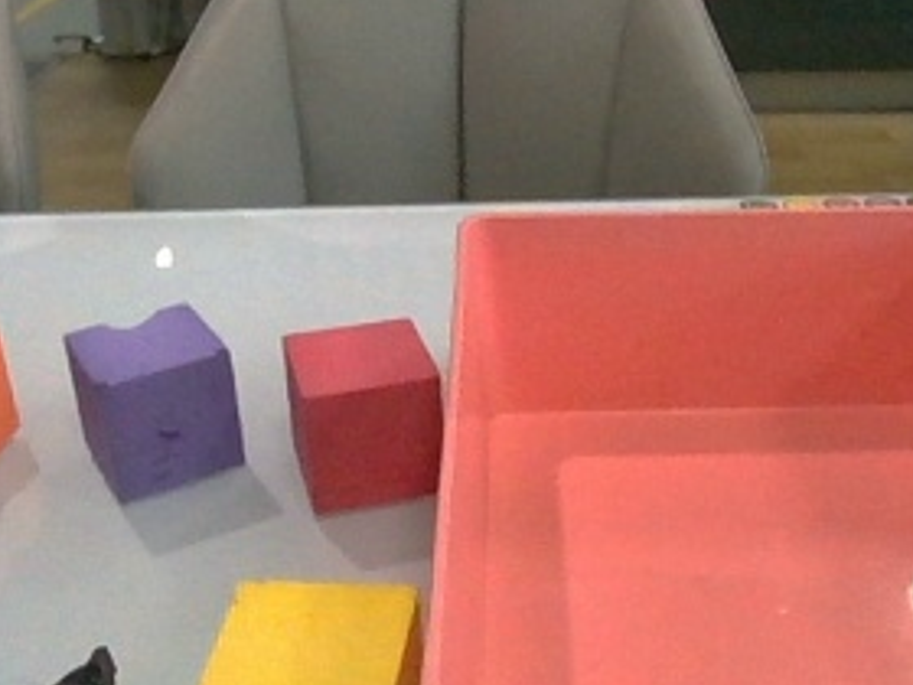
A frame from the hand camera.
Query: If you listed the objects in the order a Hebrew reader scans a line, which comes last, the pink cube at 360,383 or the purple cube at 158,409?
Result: the purple cube
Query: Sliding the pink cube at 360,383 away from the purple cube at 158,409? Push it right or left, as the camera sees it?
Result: right
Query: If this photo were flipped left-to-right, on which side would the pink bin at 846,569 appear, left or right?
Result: left
